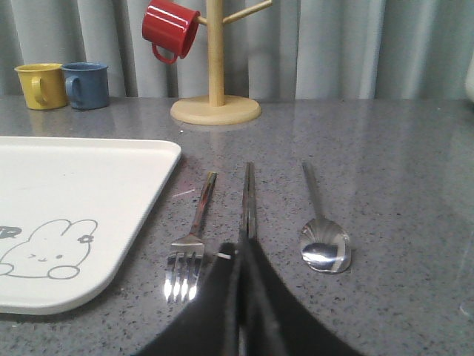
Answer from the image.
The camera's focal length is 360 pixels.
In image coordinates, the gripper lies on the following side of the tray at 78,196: right.
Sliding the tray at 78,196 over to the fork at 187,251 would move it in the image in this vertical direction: down.
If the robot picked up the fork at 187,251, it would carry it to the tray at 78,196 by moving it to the left in the frame.
